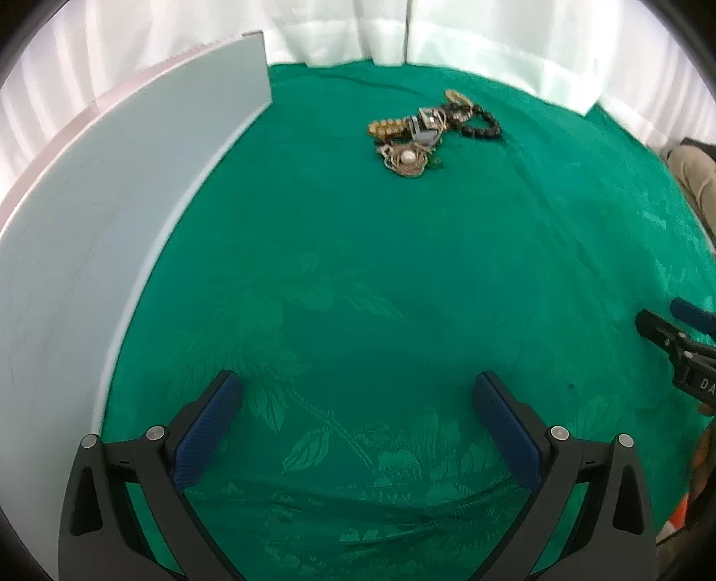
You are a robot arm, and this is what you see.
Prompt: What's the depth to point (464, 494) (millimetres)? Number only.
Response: 86

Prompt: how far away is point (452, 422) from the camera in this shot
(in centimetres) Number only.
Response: 10.3

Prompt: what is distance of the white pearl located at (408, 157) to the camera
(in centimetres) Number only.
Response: 18.3

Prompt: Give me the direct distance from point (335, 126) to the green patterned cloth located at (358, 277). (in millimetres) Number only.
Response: 173

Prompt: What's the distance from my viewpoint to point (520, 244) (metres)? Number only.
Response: 0.152

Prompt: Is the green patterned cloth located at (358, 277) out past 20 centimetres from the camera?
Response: no

